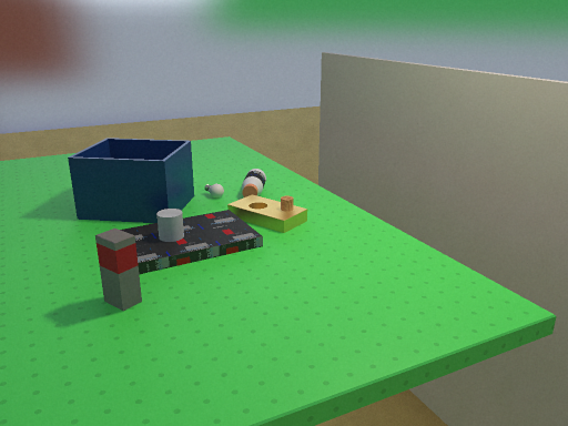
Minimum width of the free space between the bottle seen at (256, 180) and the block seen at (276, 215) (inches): 0.6
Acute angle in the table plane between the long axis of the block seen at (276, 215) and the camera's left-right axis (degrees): 37
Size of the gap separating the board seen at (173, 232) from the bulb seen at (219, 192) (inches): 4.3
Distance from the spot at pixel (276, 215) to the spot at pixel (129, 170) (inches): 10.5
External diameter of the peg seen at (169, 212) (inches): 1.5
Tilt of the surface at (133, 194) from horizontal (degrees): 90
